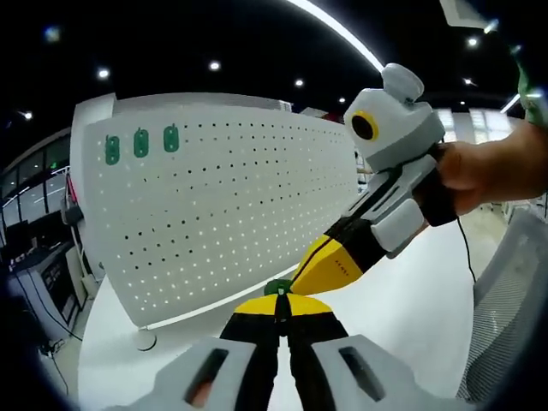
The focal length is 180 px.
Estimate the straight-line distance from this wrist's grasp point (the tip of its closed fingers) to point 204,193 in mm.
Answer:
214

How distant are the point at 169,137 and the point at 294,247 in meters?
0.347

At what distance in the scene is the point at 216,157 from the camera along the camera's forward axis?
0.288 meters

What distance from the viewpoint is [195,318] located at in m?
0.267

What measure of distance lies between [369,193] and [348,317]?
8.50 inches

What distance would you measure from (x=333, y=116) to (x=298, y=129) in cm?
497.1

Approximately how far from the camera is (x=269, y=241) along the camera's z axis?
1.225 feet

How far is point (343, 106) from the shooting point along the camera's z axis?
4.051 m

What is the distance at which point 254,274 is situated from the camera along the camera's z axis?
35.7cm

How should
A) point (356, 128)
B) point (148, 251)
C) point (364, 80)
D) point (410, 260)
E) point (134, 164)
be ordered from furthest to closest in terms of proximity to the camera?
1. point (364, 80)
2. point (410, 260)
3. point (148, 251)
4. point (134, 164)
5. point (356, 128)

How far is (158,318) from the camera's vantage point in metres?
0.232

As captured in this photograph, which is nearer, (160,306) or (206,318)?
(160,306)

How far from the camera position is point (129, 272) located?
205 millimetres

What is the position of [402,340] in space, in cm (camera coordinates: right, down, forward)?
(17.4, 18.3, 15.6)

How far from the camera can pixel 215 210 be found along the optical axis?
0.976 feet

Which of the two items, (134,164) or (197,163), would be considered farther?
(197,163)

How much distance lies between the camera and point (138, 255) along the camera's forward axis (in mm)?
216

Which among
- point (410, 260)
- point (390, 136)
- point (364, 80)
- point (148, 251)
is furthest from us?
point (364, 80)

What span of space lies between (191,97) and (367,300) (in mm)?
3186

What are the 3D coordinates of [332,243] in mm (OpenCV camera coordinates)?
(34, 22, 109)

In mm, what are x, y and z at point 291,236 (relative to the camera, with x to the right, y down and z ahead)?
(30, 62, 411)

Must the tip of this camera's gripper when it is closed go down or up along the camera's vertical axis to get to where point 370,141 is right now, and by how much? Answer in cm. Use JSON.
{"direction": "up", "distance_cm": 10.5}

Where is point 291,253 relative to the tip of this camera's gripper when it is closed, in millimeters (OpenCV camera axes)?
(33, 52, 292)

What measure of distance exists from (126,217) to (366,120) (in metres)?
0.321

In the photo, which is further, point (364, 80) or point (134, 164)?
point (364, 80)

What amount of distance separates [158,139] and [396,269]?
529 millimetres

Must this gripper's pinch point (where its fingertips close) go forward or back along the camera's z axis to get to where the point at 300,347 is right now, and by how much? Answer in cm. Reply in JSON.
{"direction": "back", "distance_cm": 7.1}
